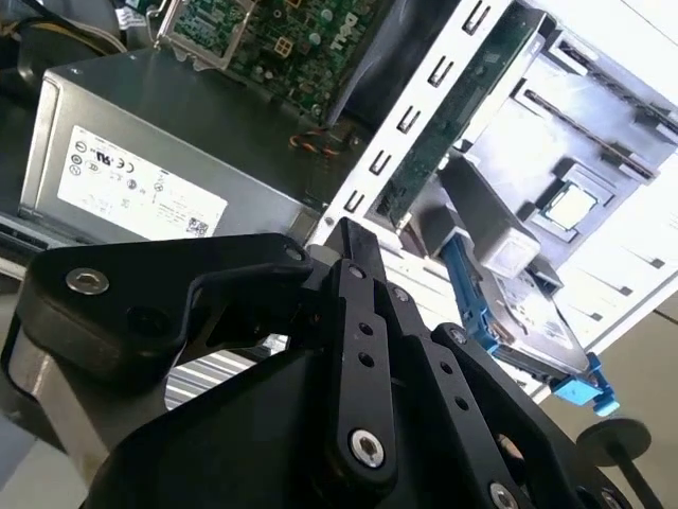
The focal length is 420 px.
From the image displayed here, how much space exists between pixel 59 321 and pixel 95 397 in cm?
1.3

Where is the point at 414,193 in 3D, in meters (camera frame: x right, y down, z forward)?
(0.053, -0.042, 0.292)

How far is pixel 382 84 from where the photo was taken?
18.4cm

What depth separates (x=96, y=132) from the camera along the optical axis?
0.196 meters

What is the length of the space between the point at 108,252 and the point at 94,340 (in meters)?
0.022

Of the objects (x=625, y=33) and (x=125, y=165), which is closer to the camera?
(x=125, y=165)

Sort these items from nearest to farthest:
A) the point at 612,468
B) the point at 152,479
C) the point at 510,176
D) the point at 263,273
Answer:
1. the point at 152,479
2. the point at 263,273
3. the point at 510,176
4. the point at 612,468

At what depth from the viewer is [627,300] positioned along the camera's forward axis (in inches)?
17.33

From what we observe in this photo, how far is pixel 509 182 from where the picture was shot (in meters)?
0.363

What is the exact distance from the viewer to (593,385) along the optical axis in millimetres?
286

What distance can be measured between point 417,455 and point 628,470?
8.479 ft

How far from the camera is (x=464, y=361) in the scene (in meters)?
0.107

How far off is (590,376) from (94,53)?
43.6 cm

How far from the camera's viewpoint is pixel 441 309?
44.7 centimetres

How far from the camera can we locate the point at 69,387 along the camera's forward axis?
0.064 meters

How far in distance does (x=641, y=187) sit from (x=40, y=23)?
19.78 inches

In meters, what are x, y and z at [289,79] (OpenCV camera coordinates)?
(-0.037, -0.133, 0.317)

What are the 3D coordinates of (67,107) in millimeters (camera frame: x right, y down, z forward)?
(-125, -67, 191)

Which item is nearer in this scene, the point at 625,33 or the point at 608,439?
the point at 625,33

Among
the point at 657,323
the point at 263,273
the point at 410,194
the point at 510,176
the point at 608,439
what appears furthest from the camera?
the point at 608,439

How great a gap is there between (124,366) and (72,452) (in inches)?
0.62

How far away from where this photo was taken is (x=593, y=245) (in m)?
0.405

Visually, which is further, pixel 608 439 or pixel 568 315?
pixel 608 439
